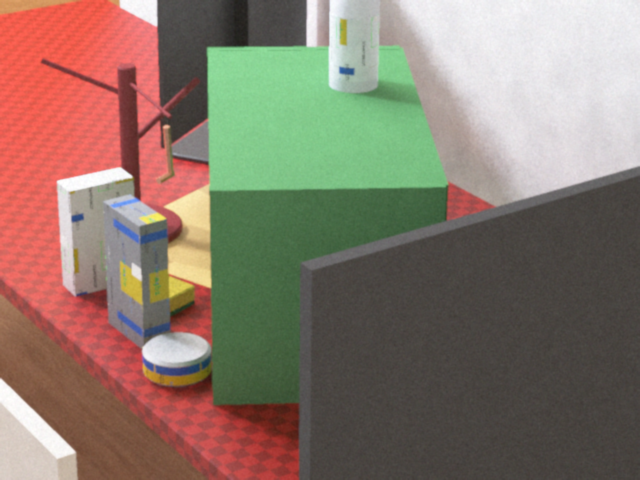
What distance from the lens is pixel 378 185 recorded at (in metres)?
1.960

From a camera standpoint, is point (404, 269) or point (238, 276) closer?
point (404, 269)

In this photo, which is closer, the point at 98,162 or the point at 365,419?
the point at 365,419

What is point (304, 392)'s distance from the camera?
5.604ft

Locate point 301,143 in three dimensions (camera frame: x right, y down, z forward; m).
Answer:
(-0.022, -0.117, 2.076)

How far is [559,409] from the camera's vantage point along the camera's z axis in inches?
75.91

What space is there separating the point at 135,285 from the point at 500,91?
74.1 cm

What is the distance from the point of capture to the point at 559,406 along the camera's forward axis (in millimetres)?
1926

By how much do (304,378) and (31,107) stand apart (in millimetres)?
1407

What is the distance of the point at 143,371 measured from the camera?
212.1cm

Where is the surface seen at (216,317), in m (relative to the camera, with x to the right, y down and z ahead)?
(-0.122, 0.091, 2.010)

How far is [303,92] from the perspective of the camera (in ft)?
7.344

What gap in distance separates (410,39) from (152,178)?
1.568ft

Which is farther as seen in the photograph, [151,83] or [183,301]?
[151,83]

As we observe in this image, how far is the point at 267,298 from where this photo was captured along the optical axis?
6.574 feet

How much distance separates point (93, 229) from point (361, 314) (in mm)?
691

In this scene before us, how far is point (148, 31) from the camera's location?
11.017 feet
